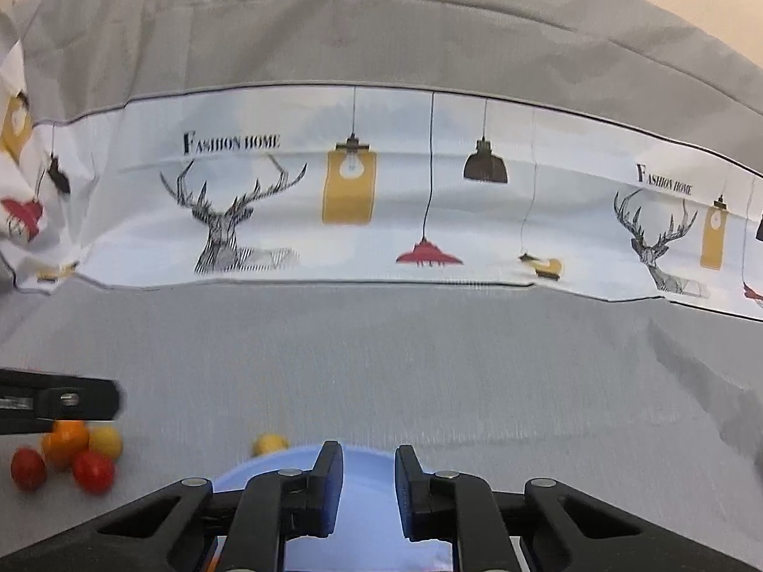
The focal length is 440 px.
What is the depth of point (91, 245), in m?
0.51
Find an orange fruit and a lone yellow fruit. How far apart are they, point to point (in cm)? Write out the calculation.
Orange fruit: at (65, 436), depth ≈ 25.9 cm
Lone yellow fruit: at (270, 443), depth ≈ 28.7 cm
Gap in the image plane ≈ 15.5 cm
Depth gap = 28.7 - 25.9 = 2.8 cm
Distance = √(gap in the image plane² + depth gap²) = √(15.5² + 2.8²) = 15.8 cm
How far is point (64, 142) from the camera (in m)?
0.44
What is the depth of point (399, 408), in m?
0.34
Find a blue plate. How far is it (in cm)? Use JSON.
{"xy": [368, 515], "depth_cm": 26.4}
